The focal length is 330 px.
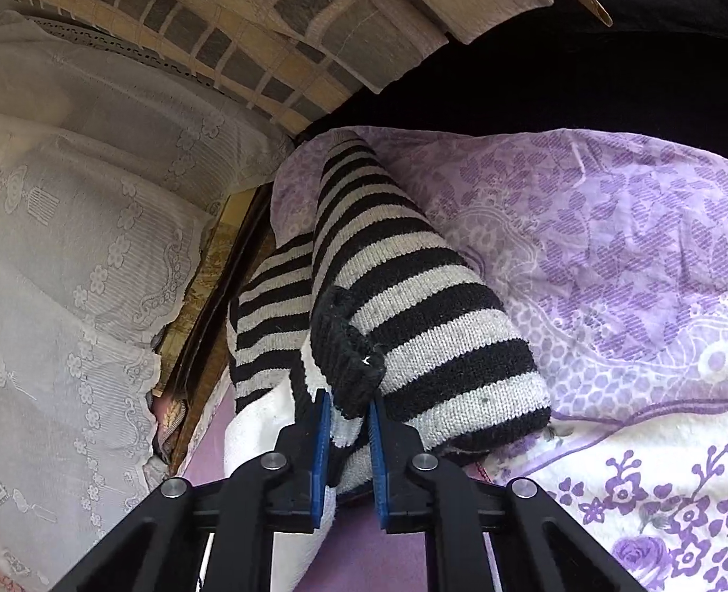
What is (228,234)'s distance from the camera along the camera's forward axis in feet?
1.61

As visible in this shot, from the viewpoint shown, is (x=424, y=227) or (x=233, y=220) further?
(x=233, y=220)

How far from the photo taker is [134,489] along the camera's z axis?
527 mm

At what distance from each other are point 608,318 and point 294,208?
12.57 inches

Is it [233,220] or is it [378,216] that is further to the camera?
[233,220]

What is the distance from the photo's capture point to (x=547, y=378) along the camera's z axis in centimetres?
11.5

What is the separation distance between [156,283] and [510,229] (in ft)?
1.64

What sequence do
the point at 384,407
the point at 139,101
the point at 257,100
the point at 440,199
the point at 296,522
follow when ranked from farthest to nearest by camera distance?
the point at 139,101 → the point at 257,100 → the point at 440,199 → the point at 384,407 → the point at 296,522

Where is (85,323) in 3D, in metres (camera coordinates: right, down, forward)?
(-0.463, 0.038, 0.396)

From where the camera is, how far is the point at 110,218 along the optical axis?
15.78 inches

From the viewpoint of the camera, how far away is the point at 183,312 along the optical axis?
49.2 centimetres

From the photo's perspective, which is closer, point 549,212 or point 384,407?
point 384,407

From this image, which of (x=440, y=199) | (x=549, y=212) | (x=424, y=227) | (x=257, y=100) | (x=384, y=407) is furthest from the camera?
(x=257, y=100)

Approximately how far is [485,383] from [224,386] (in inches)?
14.27

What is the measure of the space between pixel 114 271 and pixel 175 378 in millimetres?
226

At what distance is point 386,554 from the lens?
12.2 centimetres

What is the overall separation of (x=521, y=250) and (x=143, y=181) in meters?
0.54

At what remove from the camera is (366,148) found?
0.782 feet

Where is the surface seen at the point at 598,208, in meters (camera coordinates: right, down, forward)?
(0.098, -0.038, 0.107)

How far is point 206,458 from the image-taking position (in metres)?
0.33

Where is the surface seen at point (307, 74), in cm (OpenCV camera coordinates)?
(-4.8, -20.1, 24.3)

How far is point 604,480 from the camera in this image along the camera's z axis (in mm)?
72

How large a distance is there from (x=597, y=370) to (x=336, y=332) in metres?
0.10
